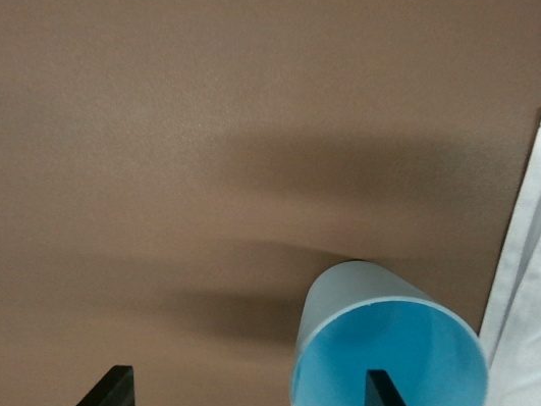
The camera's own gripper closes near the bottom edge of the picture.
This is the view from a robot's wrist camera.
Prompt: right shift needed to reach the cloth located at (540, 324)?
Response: Yep.

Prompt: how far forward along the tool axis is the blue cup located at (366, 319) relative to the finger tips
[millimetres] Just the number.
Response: 71

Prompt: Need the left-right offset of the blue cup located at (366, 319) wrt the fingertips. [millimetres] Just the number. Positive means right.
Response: +64

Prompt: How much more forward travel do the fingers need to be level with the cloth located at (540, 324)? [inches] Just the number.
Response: 2.6

